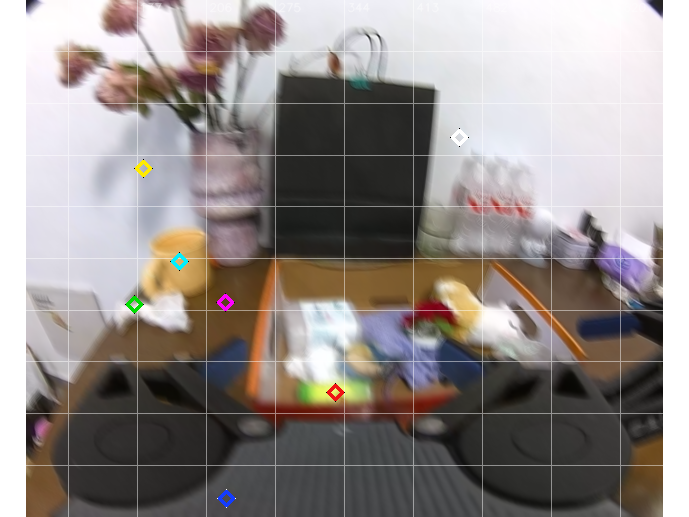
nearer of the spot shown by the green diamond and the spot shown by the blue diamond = spot shown by the blue diamond
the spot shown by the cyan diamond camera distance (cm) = 39.3
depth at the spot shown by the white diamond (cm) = 54.6
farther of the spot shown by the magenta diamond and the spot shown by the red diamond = spot shown by the magenta diamond
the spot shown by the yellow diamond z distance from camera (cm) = 51.8
